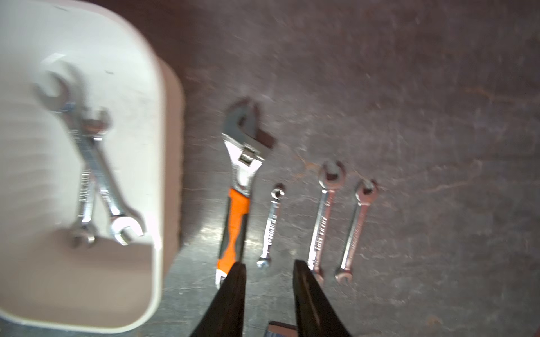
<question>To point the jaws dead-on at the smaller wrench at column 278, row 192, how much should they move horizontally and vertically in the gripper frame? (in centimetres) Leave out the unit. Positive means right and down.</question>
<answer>[1.1, 3.0]</answer>
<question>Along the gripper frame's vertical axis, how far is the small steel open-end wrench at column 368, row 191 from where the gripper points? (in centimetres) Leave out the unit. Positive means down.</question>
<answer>2.9</answer>
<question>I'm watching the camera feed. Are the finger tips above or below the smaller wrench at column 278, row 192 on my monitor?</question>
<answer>below</answer>
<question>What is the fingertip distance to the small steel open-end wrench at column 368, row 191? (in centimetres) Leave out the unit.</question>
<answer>16.2</answer>
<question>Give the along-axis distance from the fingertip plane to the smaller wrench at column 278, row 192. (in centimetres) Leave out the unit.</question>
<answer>11.3</answer>
